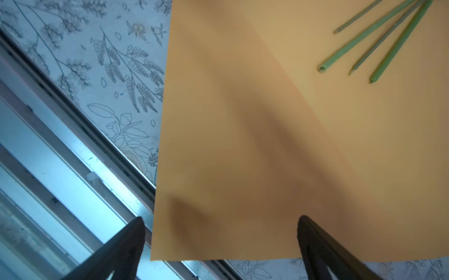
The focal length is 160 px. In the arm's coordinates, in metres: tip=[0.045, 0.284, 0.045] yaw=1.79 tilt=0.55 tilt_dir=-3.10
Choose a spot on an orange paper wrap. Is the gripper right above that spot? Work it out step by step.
Orange paper wrap: at (284, 141)
Going straight down, the gripper lands at: (215, 205)
Offset right in the picture ≈ 0.061 m
Offset up in the picture ≈ 0.049 m
Picture right, in the arm's axes = (cos(yaw), sin(yaw)) = (cos(1.79), sin(1.79)) = (-0.217, 0.976)
Picture up, in the arm's axes = (-sin(yaw), cos(yaw)) = (-0.976, -0.217)
Move = offset right × picture right + offset up × picture up = 0.061 × (-0.217, 0.976) + 0.049 × (-0.976, -0.217) = (-0.061, 0.049) m
Goal = tip + move = (0.045, 0.284) + (-0.061, 0.049) = (-0.016, 0.333) m
Distance to move = √((-0.061)² + 0.049²) = 0.078 m
Lined up (within 0.02 m)? 0.078 ≥ 0.02, so no
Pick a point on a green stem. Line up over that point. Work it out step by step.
Green stem: at (393, 50)
Going straight down, the gripper lands at: (215, 205)
Offset right in the picture ≈ 0.173 m
Offset up in the picture ≈ 0.133 m
Picture right, in the arm's axes = (cos(yaw), sin(yaw)) = (cos(1.79), sin(1.79)) = (-0.217, 0.976)
Picture up, in the arm's axes = (-sin(yaw), cos(yaw)) = (-0.976, -0.217)
Move = offset right × picture right + offset up × picture up = 0.173 × (-0.217, 0.976) + 0.133 × (-0.976, -0.217) = (-0.167, 0.140) m
Goal = tip + move = (0.045, 0.284) + (-0.167, 0.140) = (-0.122, 0.424) m
Distance to move = √((-0.167)² + 0.140²) = 0.218 m
Lined up already (within 0.02 m)? 0.218 ≥ 0.02, so no
